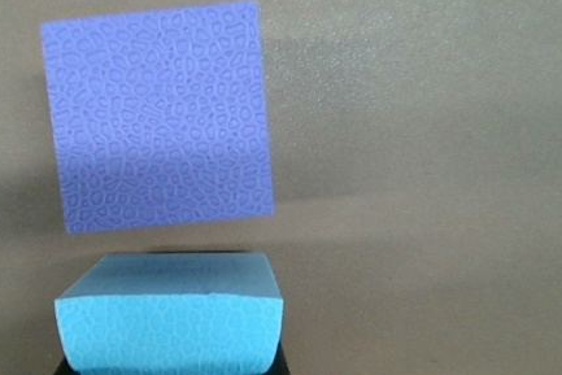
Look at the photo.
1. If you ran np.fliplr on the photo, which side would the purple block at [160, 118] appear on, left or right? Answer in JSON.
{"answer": "right"}
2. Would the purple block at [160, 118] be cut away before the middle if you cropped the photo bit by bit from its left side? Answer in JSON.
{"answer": "yes"}
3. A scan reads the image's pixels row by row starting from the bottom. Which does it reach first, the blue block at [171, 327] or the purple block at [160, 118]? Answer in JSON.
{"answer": "the blue block"}
